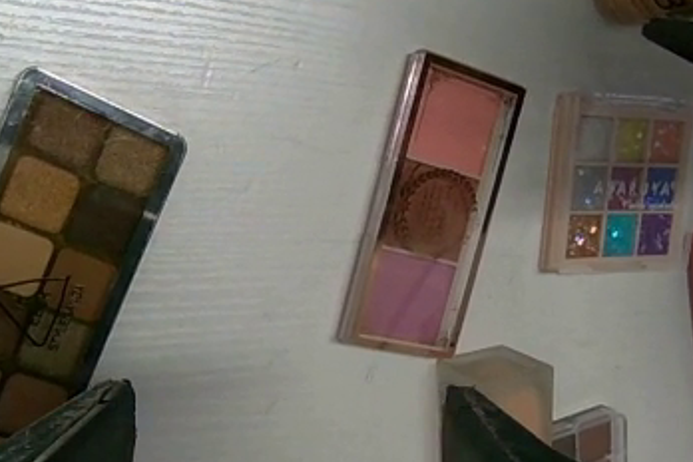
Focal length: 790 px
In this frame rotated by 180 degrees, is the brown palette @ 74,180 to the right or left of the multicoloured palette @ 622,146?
Right.
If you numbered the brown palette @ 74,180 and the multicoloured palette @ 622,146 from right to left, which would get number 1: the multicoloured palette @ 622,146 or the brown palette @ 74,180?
The multicoloured palette.
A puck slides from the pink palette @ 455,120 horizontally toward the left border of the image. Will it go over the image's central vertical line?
Yes.
